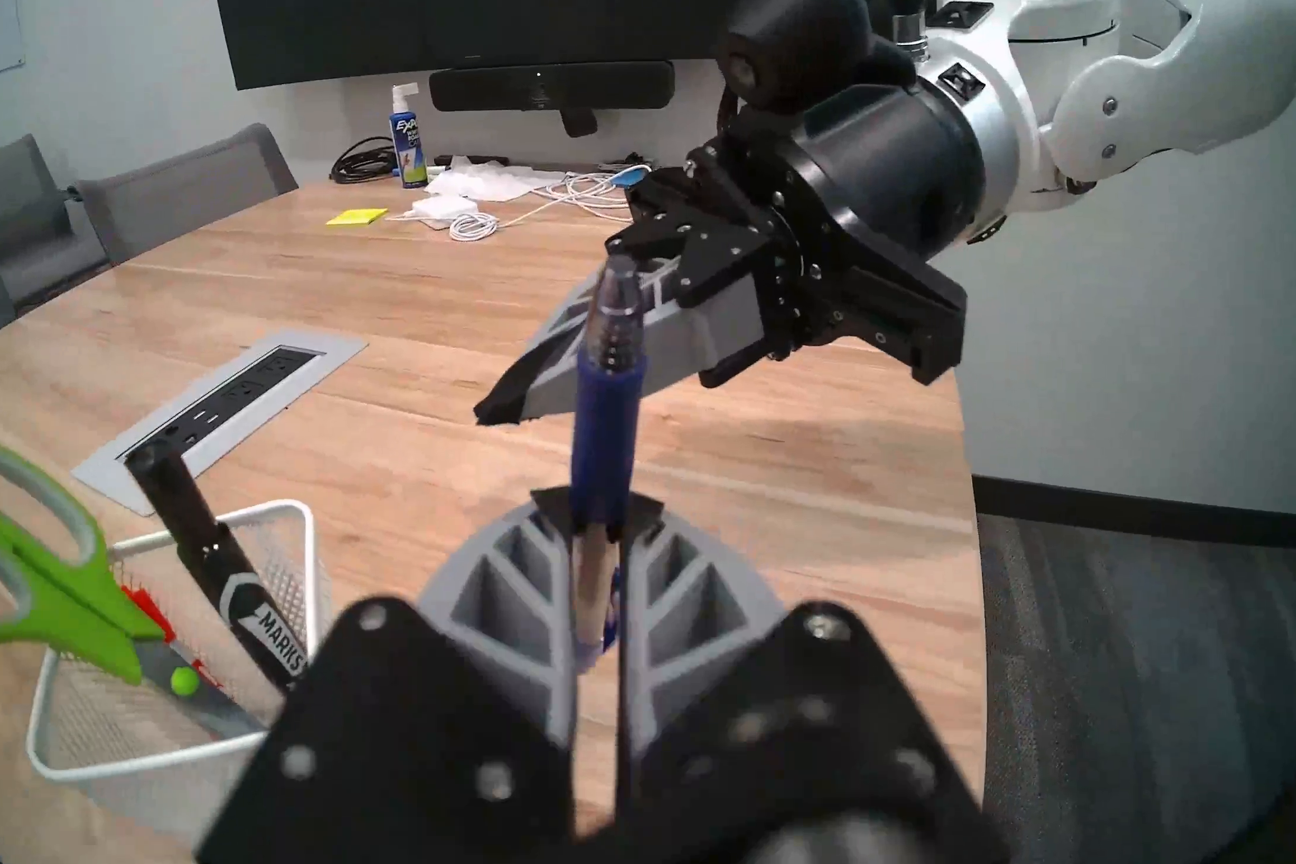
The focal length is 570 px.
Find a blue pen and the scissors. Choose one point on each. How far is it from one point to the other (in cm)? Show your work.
Blue pen: at (613, 349), depth ~ 8.8 cm
Scissors: at (74, 608), depth ~ 15.1 cm
Gap across the image ~ 19.3 cm
Depth gap = 15.1 - 8.8 = 6.3 cm
Distance = sqrt(gap across the image**2 + depth gap**2) = sqrt(19.3**2 + 6.3**2) = 20.3 cm
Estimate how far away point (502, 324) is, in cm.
56.7
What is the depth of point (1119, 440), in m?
1.075
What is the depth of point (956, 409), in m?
0.411
